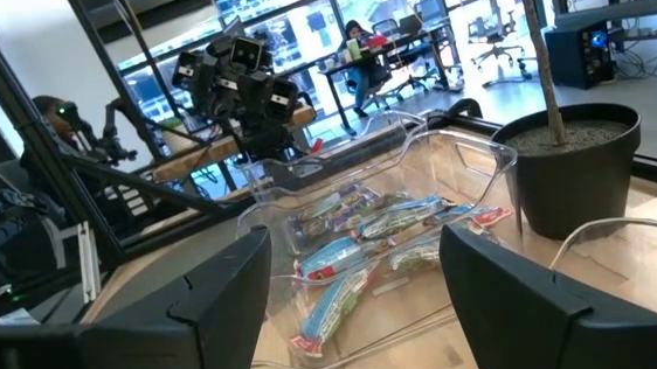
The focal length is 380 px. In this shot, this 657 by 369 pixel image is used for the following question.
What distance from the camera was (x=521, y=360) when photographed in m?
0.070

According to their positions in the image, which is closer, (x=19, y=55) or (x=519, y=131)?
(x=519, y=131)

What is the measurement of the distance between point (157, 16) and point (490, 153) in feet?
17.500

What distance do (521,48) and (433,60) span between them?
0.989 metres

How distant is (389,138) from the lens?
2.596 ft

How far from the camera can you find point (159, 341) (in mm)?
51

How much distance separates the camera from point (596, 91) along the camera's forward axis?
313.2 centimetres

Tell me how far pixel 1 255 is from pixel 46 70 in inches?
150.73

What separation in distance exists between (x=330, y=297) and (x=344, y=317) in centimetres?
2.7

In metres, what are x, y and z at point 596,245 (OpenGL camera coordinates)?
(0.239, -0.055, -0.335)

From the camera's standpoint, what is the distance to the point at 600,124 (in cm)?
35.3

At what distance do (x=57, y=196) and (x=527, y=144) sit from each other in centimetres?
76.4

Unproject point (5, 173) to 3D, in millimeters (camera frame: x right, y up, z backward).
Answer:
(-1802, 61, -2101)

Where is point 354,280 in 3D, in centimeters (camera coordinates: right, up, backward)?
(2.7, -9.8, -38.8)

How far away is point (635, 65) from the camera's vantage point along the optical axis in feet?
10.303

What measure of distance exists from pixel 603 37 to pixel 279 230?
3.719m

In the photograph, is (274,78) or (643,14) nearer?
(274,78)

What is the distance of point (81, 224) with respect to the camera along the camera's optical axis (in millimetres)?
695

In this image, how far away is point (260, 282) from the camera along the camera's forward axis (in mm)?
94

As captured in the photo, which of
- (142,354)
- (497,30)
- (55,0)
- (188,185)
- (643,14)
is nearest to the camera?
(142,354)

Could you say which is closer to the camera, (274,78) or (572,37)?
(274,78)

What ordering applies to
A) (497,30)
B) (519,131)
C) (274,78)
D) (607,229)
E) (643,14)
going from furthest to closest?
(497,30) > (643,14) > (274,78) > (519,131) > (607,229)

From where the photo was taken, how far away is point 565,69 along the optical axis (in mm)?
3297
